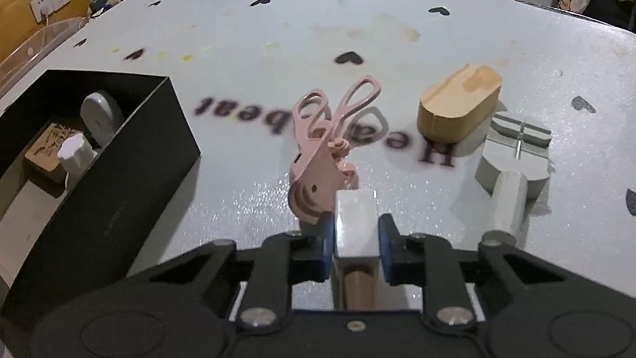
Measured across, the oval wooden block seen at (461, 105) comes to 4.4 centimeters.
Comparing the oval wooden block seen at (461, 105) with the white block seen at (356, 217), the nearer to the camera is the white block.
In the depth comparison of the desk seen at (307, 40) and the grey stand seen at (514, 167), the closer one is the grey stand.
